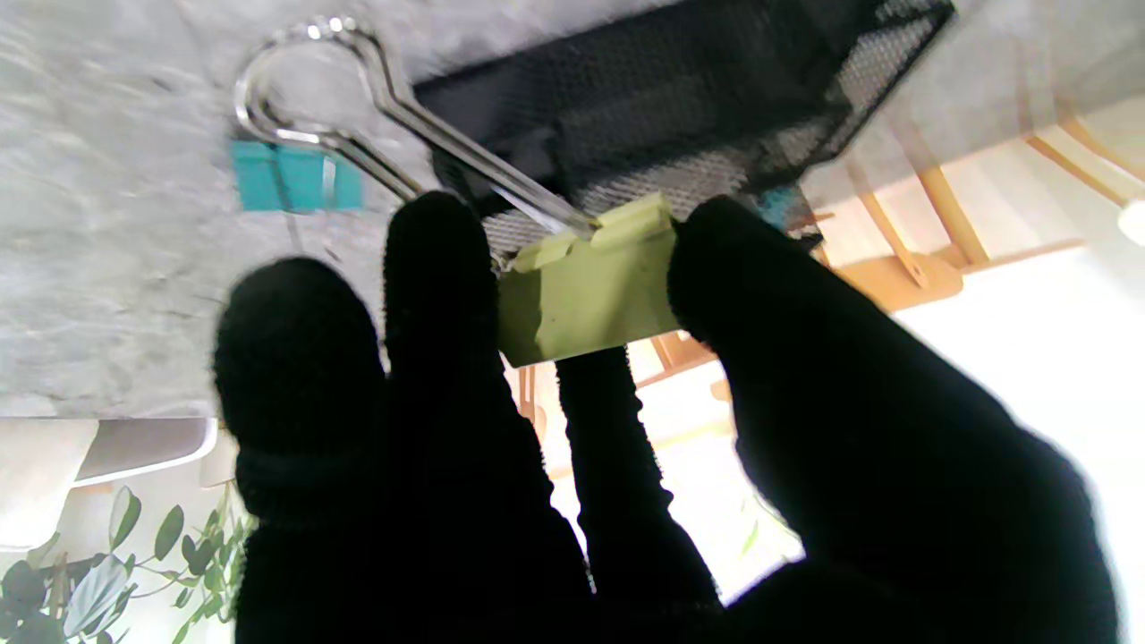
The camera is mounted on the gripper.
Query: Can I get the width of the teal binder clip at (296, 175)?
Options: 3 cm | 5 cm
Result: 3 cm
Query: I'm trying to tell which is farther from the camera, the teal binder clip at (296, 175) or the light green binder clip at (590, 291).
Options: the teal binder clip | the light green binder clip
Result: the teal binder clip
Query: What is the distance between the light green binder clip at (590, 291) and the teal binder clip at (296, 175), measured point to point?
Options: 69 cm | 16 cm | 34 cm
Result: 16 cm
